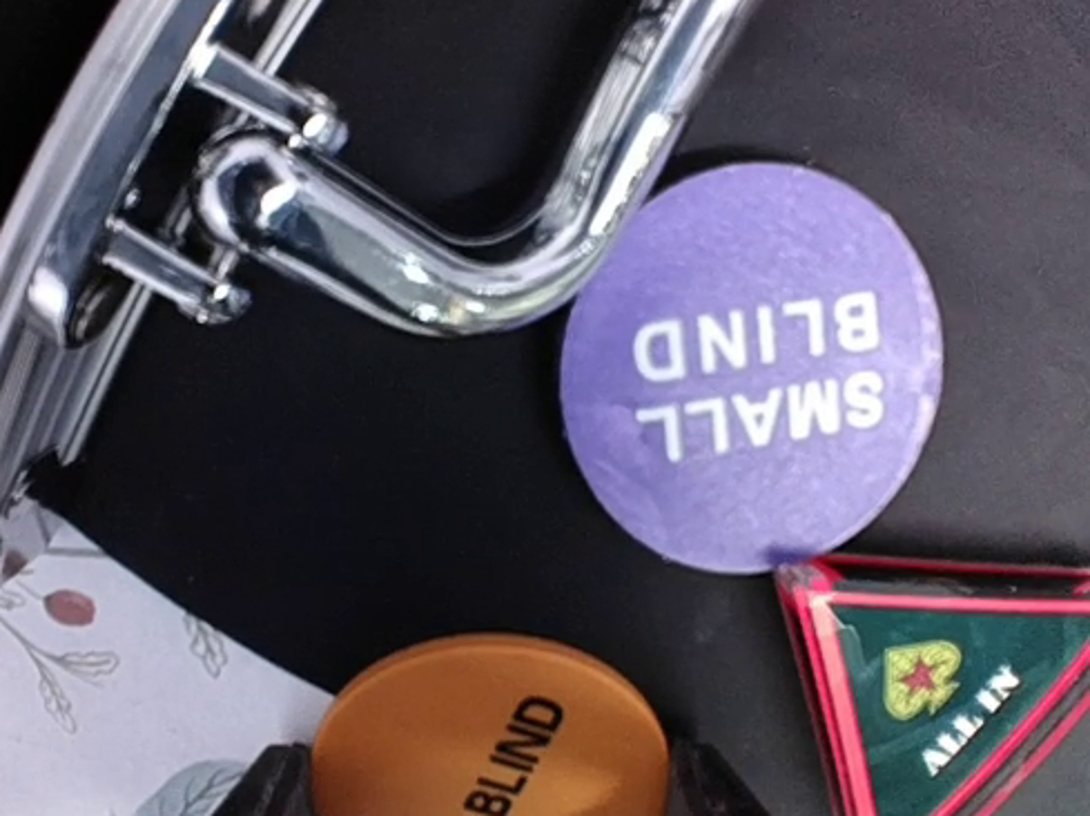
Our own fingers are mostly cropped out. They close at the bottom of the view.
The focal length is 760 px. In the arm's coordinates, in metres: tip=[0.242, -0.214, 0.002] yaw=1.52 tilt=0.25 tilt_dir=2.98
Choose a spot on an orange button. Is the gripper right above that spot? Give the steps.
Orange button: pixel (489, 765)
Where the gripper would land: (488, 782)
Error right in the image ≈ 0.000 m
Error up in the image ≈ 0.006 m
Image right, in the arm's axes = (cos(yaw), sin(yaw)) = (cos(1.52), sin(1.52)) = (0.051, 0.999)
Image up, in the arm's axes = (-sin(yaw), cos(yaw)) = (-0.999, 0.051)
Move = error right × image right + error up × image up = 0.000 × (0.051, 0.999) + 0.006 × (-0.999, 0.051) = (-0.006, 0.000) m
Target = tip + move = (0.242, -0.214) + (-0.006, 0.000) = (0.236, -0.214) m
Distance to move = √((-0.006)² + 0.000²) = 0.006 m
Lined up (within 0.02 m)? 0.006 < 0.02, so yes
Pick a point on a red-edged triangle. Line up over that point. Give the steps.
Red-edged triangle: pixel (950, 674)
Where the gripper would land: (488, 782)
Error right in the image ≈ 0.063 m
Error up in the image ≈ 0.014 m
Image right, in the arm's axes = (cos(yaw), sin(yaw)) = (cos(1.52), sin(1.52)) = (0.051, 0.999)
Image up, in the arm's axes = (-sin(yaw), cos(yaw)) = (-0.999, 0.051)
Move = error right × image right + error up × image up = 0.063 × (0.051, 0.999) + 0.014 × (-0.999, 0.051) = (-0.011, 0.064) m
Target = tip + move = (0.242, -0.214) + (-0.011, 0.064) = (0.231, -0.150) m
Distance to move = √((-0.011)² + 0.064²) = 0.065 m
Lined up before moving (within 0.02 m)? 0.065 ≥ 0.02, so no
